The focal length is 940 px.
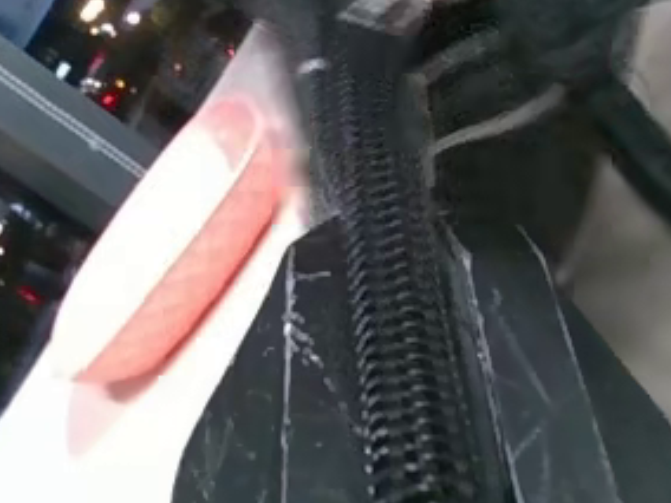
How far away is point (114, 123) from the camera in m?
0.809

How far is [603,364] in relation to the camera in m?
0.068

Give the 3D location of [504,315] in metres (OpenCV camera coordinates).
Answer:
(0.013, 0.005, 0.071)

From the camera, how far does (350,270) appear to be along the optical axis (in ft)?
0.243

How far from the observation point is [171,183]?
47.8 centimetres

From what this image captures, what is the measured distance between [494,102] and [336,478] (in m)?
0.060

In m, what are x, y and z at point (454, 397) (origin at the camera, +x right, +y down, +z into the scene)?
(0.008, 0.010, 0.066)

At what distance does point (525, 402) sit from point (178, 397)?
335mm

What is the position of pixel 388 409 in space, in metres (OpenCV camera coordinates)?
(0.004, 0.011, 0.065)

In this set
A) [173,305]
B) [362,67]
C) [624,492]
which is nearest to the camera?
[624,492]

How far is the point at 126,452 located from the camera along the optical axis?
40.2 centimetres

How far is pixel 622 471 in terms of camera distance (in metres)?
0.063

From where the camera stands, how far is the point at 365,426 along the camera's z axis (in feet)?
0.213

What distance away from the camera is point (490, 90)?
108mm

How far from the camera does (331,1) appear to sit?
0.100m

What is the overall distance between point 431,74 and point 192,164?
0.383 m

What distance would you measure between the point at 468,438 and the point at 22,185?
82.8cm

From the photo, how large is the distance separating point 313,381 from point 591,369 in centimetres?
2.0

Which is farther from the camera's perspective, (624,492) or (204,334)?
(204,334)

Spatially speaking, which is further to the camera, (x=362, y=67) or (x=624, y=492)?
(x=362, y=67)

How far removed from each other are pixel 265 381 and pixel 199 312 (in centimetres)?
33.4

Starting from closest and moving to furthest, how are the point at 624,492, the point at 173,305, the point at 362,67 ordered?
the point at 624,492 < the point at 362,67 < the point at 173,305
